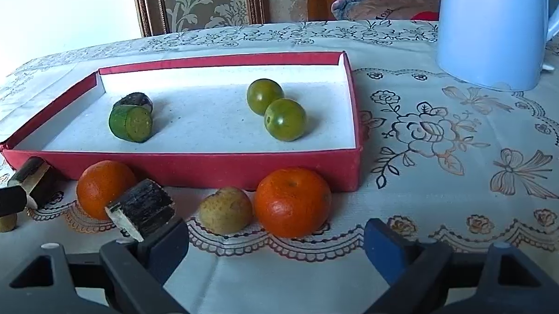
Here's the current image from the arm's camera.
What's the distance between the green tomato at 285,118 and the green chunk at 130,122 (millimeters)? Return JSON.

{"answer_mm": 138}

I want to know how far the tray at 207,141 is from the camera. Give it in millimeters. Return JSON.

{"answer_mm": 292}

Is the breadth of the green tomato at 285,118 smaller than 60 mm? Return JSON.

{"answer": true}

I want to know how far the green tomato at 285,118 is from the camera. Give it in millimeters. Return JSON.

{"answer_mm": 265}

